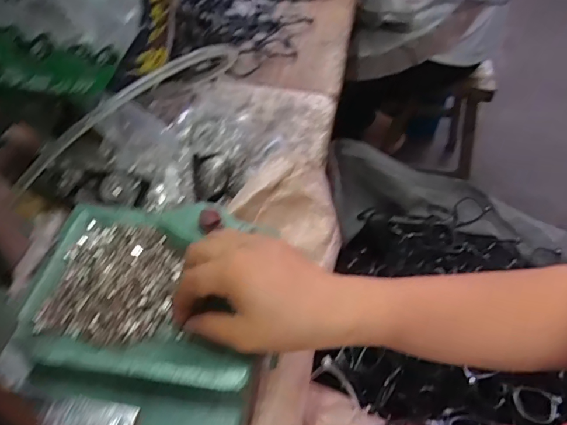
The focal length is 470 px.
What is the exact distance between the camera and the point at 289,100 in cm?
75.9

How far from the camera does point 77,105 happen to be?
606 millimetres

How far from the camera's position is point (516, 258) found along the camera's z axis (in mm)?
900

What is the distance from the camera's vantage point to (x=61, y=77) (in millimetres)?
479

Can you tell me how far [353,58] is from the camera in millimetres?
1951

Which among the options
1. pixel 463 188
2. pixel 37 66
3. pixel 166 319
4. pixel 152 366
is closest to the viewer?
pixel 152 366

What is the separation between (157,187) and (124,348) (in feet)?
0.670

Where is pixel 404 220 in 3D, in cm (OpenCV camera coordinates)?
(25.4, 1.7, 97.6)

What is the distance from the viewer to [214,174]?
53.8 cm

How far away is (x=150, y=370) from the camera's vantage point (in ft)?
1.083

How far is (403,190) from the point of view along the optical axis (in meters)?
1.043

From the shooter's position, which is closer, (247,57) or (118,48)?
(118,48)

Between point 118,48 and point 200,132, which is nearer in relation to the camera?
point 118,48

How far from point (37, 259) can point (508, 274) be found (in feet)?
1.253

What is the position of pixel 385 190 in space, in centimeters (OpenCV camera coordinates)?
(23.0, -5.0, 105.5)

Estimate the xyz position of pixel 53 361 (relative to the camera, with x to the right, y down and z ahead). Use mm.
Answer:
(-163, 106, 334)

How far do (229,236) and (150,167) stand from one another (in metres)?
0.224

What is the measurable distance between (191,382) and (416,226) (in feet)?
2.328

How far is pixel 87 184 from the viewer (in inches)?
20.30

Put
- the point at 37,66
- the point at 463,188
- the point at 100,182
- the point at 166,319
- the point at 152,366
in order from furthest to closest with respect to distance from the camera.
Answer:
the point at 463,188
the point at 100,182
the point at 37,66
the point at 166,319
the point at 152,366

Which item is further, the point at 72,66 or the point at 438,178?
the point at 438,178

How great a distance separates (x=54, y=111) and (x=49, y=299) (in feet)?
1.023

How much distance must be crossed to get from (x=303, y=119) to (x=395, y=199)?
1.442ft
